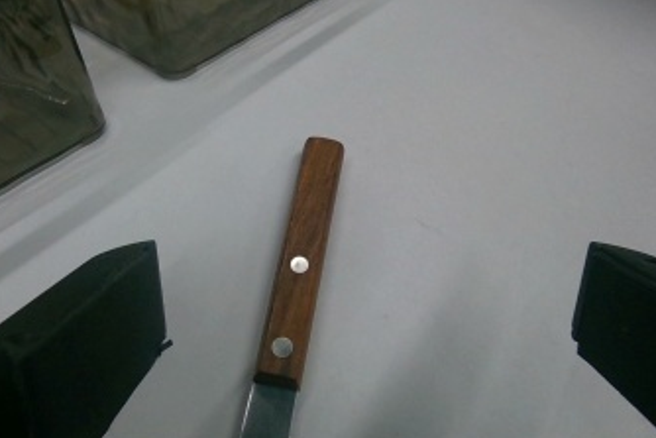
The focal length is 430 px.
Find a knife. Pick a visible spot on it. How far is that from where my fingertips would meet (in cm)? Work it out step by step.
Where the fingertips would meet: pixel (364, 256), depth ≈ 11.4 cm
Knife: pixel (303, 275), depth ≈ 13.5 cm
Ahead = object depth - fingertip depth = 13.5 - 11.4 = 2.1 cm
Right of the fingertips ≈ -1.7 cm
Down from the fingertips ≈ 0.8 cm
Straight-line distance = √(ahead² + right² + down²) = √(2.1² + (-1.7)² + 0.8²) = 2.8 cm
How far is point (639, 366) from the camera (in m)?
0.073
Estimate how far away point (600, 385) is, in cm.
13.4
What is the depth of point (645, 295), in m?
0.071
